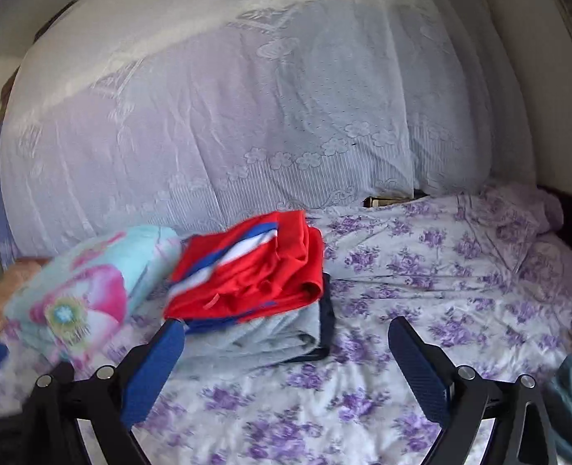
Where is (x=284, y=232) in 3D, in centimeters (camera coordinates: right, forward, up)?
(-0.2, 33.1, -0.1)

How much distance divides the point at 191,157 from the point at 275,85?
260 mm

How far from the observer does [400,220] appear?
1.548ft

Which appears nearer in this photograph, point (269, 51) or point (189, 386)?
point (189, 386)

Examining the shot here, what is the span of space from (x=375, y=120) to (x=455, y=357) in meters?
0.44

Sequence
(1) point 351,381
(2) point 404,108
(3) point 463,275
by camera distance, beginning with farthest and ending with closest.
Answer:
(2) point 404,108 → (3) point 463,275 → (1) point 351,381

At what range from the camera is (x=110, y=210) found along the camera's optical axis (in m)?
0.62

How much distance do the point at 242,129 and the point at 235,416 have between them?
0.54 metres

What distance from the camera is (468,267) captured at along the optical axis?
15.43 inches

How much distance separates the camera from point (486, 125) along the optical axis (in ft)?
1.43

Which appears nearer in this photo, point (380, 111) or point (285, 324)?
point (285, 324)

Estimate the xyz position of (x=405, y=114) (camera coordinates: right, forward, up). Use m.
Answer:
(0.248, 0.446, 0.250)

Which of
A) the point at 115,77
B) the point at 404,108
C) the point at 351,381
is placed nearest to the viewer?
the point at 351,381

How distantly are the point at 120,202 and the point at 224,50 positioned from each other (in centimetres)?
49.1

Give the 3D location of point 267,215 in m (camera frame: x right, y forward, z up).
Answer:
(-0.026, 0.360, 0.025)

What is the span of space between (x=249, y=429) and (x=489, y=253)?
53.1 cm

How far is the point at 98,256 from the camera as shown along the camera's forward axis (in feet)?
1.47

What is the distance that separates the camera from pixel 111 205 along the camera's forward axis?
613mm

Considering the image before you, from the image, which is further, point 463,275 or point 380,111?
point 380,111

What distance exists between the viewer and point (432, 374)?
0.07 metres

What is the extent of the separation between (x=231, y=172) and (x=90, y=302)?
408mm

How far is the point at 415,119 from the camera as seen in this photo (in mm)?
447

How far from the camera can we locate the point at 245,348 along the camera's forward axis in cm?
29.2
